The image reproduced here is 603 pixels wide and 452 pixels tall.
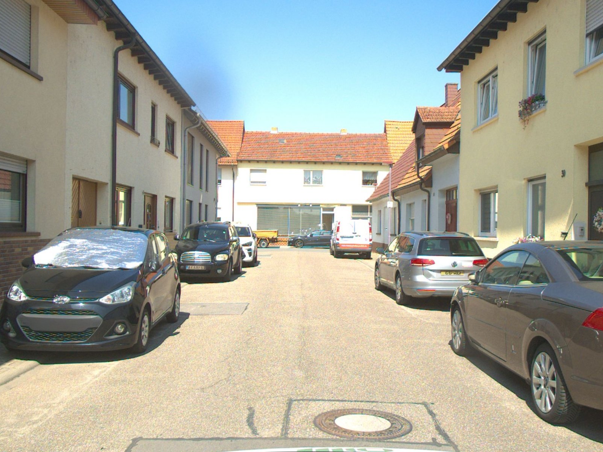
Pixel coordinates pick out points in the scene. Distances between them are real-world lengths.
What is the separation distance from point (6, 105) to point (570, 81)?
9830mm

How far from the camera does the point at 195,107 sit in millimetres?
25187

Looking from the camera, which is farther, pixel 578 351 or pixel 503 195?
pixel 503 195

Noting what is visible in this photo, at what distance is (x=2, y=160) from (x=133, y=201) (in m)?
7.80

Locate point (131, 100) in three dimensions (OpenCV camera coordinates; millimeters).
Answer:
(-5088, -3587, 18291)

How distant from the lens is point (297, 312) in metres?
11.1

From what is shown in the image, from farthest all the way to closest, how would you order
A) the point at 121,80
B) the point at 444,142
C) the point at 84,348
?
1. the point at 444,142
2. the point at 121,80
3. the point at 84,348

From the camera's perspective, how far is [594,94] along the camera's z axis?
10.1 metres

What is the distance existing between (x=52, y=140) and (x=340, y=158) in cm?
3823

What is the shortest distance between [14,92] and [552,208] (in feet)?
33.0

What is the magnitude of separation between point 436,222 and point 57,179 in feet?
44.1

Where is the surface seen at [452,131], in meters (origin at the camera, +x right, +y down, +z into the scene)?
(5.28, -3.16, 21.25)

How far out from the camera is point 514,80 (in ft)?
45.4

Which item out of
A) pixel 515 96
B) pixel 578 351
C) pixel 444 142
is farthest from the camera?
pixel 444 142

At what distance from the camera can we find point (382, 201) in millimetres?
34697

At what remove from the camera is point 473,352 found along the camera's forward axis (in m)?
7.43

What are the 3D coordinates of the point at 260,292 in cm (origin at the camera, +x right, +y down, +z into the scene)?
(-96, 148, 1422)

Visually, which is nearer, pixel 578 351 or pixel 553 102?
pixel 578 351

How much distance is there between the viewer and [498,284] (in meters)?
6.51

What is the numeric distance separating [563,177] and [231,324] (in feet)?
21.9

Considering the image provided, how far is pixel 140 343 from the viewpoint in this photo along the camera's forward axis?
738cm

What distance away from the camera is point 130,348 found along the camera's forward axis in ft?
23.8

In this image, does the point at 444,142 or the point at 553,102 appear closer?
the point at 553,102
